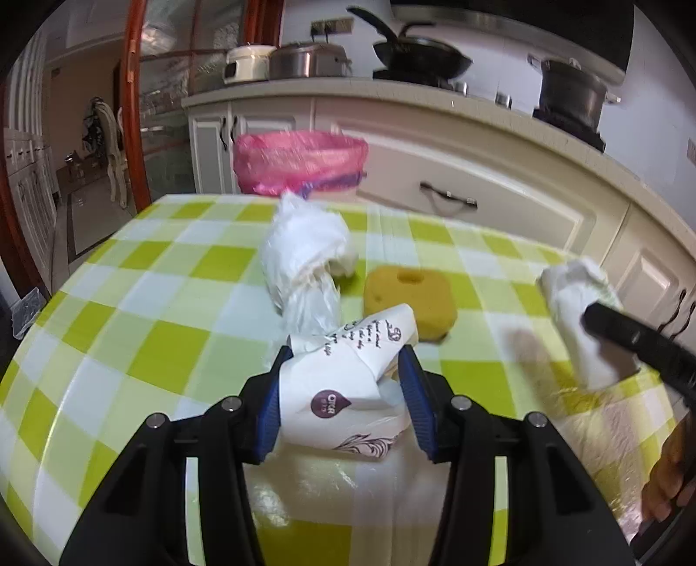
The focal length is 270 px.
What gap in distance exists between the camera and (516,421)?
69mm

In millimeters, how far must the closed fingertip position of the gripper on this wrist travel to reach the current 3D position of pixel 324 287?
62

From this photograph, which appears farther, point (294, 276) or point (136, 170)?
point (136, 170)

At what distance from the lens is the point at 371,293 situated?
0.186 metres

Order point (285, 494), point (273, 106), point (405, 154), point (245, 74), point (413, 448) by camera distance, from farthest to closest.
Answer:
point (245, 74) > point (273, 106) > point (405, 154) > point (413, 448) > point (285, 494)

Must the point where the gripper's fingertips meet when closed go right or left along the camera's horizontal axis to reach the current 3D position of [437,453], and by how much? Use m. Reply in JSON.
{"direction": "right", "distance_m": 0.026}

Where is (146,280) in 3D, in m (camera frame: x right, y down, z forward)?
(-0.200, -0.006, 0.213)

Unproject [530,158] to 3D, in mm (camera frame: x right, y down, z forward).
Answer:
(332, -232, 360)

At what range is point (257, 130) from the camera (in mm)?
701

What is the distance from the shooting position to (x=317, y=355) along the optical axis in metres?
0.101

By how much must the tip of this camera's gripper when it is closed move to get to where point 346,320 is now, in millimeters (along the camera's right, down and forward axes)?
(0, -9, 73)

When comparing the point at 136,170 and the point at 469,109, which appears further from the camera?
the point at 136,170

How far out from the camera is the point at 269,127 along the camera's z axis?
2.189 ft

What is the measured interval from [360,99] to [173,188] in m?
1.160

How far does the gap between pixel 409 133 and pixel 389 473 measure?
55.9cm

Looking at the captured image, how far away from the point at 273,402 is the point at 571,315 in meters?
0.169

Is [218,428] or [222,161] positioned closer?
[218,428]

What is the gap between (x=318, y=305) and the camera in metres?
0.171

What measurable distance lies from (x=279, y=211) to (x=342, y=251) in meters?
0.059

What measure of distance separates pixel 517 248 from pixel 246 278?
36.4cm

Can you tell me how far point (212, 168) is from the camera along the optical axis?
93.2 cm

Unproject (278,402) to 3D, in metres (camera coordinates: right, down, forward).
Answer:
(-0.025, 0.042, 0.089)

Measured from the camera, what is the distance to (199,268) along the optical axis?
0.235 meters

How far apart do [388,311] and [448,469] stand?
10.0 cm

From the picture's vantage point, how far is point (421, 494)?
0.109 m

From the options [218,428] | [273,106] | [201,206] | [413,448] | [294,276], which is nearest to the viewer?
[218,428]

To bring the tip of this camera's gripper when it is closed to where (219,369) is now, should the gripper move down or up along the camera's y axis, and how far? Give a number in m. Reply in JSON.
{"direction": "down", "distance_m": 0.020}
